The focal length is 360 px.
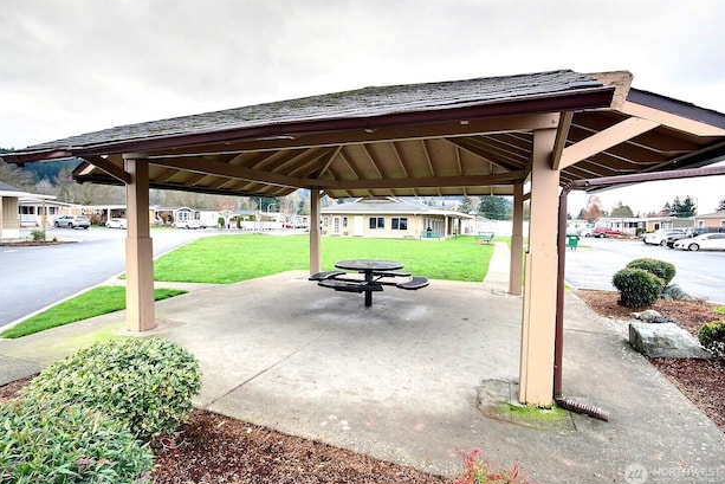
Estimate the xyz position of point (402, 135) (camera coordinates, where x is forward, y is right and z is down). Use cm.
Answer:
(372, 42, -112)

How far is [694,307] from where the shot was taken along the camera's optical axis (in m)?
7.81

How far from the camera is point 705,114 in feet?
9.56

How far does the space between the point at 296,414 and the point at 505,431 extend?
71.3 inches

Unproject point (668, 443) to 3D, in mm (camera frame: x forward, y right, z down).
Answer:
(2874, 2429, 1594)

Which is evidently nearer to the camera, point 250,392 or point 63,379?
point 63,379

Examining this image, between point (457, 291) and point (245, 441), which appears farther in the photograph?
point (457, 291)

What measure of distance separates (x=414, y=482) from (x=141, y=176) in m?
5.41

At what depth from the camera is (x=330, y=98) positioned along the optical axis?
6.59 m

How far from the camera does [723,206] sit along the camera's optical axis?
6377 cm

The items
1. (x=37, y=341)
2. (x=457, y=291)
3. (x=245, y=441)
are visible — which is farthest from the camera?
(x=457, y=291)

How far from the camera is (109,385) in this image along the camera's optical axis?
7.69ft

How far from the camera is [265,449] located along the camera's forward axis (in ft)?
8.86

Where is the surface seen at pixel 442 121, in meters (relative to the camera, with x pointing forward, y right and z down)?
(2.92, 0.66, -0.99)

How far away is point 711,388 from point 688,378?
0.28 metres

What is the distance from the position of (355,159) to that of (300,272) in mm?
5022

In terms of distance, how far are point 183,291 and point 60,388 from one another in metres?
7.00

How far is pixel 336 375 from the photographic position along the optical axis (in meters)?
4.11

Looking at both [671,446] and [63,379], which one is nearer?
[63,379]

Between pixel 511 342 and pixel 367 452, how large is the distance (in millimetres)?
3431

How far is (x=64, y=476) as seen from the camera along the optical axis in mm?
1313

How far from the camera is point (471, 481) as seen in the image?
1.68 meters

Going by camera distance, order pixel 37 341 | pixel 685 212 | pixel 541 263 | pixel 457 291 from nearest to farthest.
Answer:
pixel 541 263 < pixel 37 341 < pixel 457 291 < pixel 685 212
